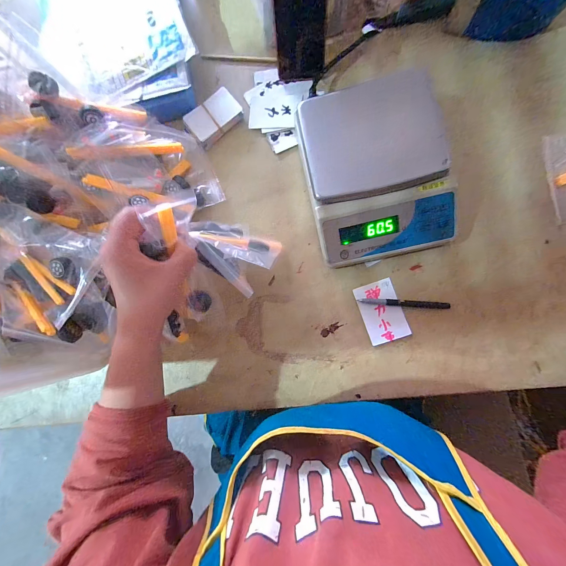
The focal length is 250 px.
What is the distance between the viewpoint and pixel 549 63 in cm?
41.2

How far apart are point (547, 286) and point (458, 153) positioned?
23.9 centimetres

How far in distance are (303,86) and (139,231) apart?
0.39 metres

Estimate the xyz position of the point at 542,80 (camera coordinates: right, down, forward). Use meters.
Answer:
(0.404, -0.316, 0.397)

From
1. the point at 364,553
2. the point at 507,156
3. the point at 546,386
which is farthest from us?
the point at 507,156

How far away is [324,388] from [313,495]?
6.93 inches

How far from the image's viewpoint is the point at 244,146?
446 millimetres

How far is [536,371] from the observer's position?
0.36 m

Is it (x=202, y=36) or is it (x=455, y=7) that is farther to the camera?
(x=202, y=36)

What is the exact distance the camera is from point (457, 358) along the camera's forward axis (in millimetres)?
372

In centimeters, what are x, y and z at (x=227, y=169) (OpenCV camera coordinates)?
(-9.7, -20.0, 44.5)

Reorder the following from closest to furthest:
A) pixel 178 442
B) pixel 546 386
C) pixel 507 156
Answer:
pixel 546 386 < pixel 507 156 < pixel 178 442

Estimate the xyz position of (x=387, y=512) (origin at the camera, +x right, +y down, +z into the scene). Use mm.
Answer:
(80, 175, 193)

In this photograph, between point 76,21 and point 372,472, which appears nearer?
point 372,472

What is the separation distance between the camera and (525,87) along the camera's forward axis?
39.8 cm

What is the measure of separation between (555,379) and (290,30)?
0.64 m

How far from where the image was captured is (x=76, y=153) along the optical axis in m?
0.36

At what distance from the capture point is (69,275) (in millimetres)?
350

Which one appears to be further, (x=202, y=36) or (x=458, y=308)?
(x=202, y=36)

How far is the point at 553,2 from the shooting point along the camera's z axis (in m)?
0.37

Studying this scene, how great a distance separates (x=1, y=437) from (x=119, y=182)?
1787mm

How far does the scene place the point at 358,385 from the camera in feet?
1.25

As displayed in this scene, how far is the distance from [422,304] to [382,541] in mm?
293
